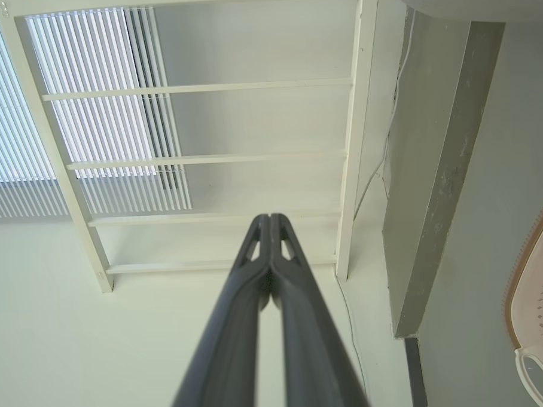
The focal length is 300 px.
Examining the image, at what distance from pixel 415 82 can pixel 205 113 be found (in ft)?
2.121

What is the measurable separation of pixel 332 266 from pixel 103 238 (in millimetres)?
849

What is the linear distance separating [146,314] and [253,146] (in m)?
0.702

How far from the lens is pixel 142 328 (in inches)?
39.07

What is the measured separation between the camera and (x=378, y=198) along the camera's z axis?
3.673 ft

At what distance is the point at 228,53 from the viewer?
2.958ft

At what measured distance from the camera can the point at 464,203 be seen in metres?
0.722

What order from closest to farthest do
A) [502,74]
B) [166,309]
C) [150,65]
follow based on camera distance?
[502,74]
[150,65]
[166,309]

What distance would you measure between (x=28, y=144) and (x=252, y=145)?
825 mm

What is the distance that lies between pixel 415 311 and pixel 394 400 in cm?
29.7

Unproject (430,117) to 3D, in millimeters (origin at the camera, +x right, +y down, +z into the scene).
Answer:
(391, -211, 725)

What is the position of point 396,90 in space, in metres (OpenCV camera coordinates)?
(0.383, -0.346, 0.903)

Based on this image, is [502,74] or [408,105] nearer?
[502,74]

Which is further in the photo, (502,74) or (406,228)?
(406,228)

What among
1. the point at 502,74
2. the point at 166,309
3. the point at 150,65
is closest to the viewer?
the point at 502,74

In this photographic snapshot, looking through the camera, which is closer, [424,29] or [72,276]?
[424,29]

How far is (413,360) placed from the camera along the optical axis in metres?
0.977

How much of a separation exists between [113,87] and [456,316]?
112.1cm

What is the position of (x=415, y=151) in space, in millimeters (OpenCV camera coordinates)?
(393, -141, 806)

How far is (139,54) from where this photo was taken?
773mm

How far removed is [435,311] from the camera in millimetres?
883

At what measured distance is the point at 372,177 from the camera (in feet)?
3.650

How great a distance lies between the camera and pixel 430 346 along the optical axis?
914mm
